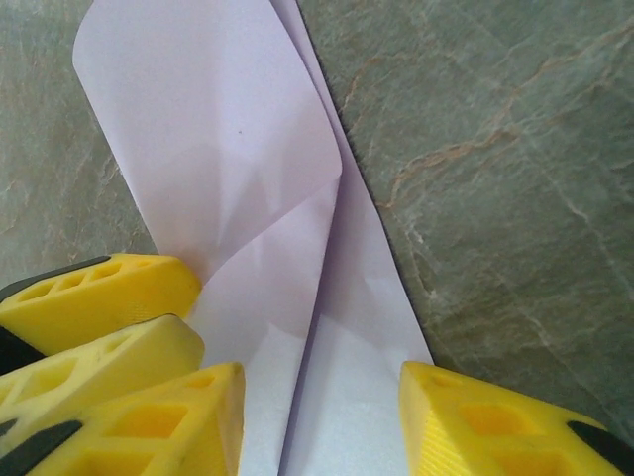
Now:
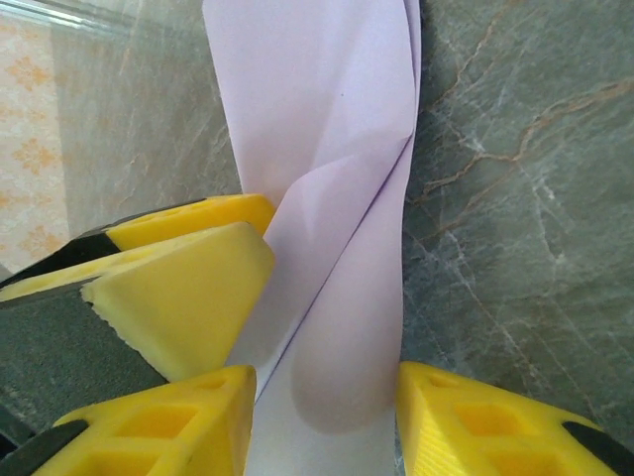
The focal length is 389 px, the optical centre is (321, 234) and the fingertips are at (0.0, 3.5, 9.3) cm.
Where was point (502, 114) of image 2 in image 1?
[373, 164]
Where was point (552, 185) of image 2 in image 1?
[420, 231]
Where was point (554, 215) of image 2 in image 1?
[424, 257]
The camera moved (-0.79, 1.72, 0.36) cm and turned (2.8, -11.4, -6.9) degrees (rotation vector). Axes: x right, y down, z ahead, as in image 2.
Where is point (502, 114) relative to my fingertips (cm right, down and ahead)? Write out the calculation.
In image 1: (373, 164)
Lens distortion: small
With the camera's turn undone = (373, 164) rotated by (-2.8, 11.4, 6.9) degrees = (462, 192)
Disparity in y = 192 − 114 = 78 px
Pixels from centre = 192 − 234 = -42 px
Depth = (focal length × move down − pixels from centre × move ahead) ÷ disparity = (389 × 1.72 − (-42) × 0.36) ÷ 78 = (669.08 − (-15.12)) ÷ 78 = 684.2 ÷ 78 = 8.8 cm
Right of the camera = (x − centre x) × depth ÷ focal length = (502 − 321) × 8.8 ÷ 389 = 4.1 cm
Down from the camera = (y − centre y) × depth ÷ focal length = (114 − 234) × 8.8 ÷ 389 = -2.7 cm
Offset = (right, down, depth) − fingertips = (4.1, -2.7, 8.8) − (0.0, 3.5, 9.3) = (4.1, -6.2, -0.5) cm
Between the fingers? no
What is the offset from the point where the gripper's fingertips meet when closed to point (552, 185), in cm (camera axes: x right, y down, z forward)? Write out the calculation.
In image 1: (420, 231)
Lens distortion: small
With the camera's turn undone = (420, 231) rotated by (-2.8, 11.4, 6.9) degrees = (507, 268)
Disparity in y = 268 − 185 = 83 px
Pixels from centre = 268 − 234 = 34 px
Depth = (focal length × move down − pixels from centre × move ahead) ÷ disparity = (389 × 1.72 − 34 × 0.36) ÷ 83 = (669.08 − 12.24) ÷ 83 = 656.84 ÷ 83 = 7.9 cm
Right of the camera = (x − centre x) × depth ÷ focal length = (552 − 321) × 7.9 ÷ 389 = 4.7 cm
Down from the camera = (y − centre y) × depth ÷ focal length = (185 − 234) × 7.9 ÷ 389 = -1.0 cm
Offset = (right, down, depth) − fingertips = (4.7, -1.0, 7.9) − (0.0, 3.5, 9.3) = (4.7, -4.5, -1.4) cm
Between the fingers? no
